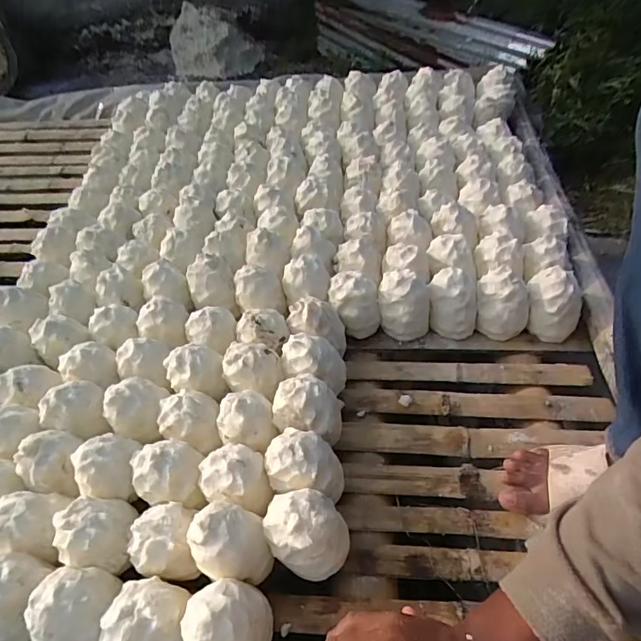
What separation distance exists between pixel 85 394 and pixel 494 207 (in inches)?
29.56

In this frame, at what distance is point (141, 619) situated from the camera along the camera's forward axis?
0.423 m

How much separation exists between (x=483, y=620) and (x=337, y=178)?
0.850 metres

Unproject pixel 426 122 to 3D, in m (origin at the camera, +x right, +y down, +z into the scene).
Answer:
(0.245, -0.455, 1.116)

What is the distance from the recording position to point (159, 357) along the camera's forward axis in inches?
26.84

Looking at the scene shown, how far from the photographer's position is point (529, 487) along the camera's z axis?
57.6 cm

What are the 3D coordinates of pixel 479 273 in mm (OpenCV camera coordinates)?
(279, -80, 821)

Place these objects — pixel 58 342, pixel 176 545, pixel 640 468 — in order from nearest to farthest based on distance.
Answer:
pixel 640 468 → pixel 176 545 → pixel 58 342

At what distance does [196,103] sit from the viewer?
48.13 inches

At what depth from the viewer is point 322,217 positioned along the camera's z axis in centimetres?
86.9

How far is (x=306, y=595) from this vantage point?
520 mm

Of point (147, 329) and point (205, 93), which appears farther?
point (205, 93)

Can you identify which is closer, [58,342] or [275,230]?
[58,342]

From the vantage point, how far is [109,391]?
0.612 metres

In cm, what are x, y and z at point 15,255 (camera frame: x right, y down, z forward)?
(-66.5, -13.7, 100.2)

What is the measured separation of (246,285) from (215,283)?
0.190 feet

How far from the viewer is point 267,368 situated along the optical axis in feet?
2.124

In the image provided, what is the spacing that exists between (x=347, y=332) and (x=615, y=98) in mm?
2354

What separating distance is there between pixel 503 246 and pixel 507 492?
411 millimetres

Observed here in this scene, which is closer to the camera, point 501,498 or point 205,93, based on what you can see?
point 501,498

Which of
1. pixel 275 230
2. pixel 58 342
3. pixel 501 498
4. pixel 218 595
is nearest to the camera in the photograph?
pixel 218 595

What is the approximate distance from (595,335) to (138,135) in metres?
1.079

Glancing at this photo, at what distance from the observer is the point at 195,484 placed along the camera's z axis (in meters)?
0.547
